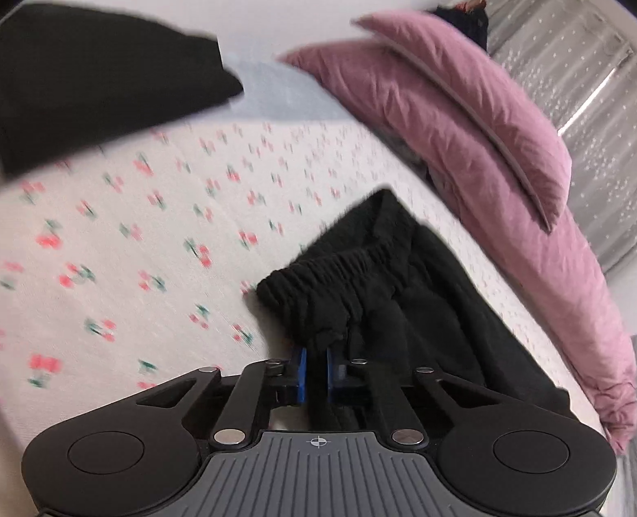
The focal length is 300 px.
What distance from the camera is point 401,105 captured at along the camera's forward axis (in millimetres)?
557

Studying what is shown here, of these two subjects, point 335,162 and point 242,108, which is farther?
point 335,162

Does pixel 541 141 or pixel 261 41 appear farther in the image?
pixel 261 41

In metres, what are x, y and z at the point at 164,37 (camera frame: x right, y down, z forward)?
(-0.164, -0.239, 0.230)

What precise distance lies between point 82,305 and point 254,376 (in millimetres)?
87

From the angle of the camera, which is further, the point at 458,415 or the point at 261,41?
the point at 261,41

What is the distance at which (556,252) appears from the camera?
0.545 m

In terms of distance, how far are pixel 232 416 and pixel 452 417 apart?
54 mm

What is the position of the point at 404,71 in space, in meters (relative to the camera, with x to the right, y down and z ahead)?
(0.189, -0.416, 0.564)

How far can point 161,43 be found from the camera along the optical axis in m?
0.221

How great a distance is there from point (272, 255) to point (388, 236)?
116mm

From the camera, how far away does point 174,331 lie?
0.126 m

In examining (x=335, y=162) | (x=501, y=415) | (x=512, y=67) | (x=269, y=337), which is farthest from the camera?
(x=512, y=67)

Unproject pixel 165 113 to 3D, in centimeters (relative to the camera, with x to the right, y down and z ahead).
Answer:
(-12.4, -11.9, 20.4)

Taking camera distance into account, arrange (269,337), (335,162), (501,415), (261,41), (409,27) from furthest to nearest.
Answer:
(261,41) → (409,27) → (335,162) → (269,337) → (501,415)

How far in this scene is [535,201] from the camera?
0.542 m

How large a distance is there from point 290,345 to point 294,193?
150 mm

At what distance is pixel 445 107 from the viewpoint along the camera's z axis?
0.547 meters

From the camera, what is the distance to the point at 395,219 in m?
0.295

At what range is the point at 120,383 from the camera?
9.5 centimetres

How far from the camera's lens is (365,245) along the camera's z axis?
24.7cm

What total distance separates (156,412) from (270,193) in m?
0.204

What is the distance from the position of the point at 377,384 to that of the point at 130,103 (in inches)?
8.86
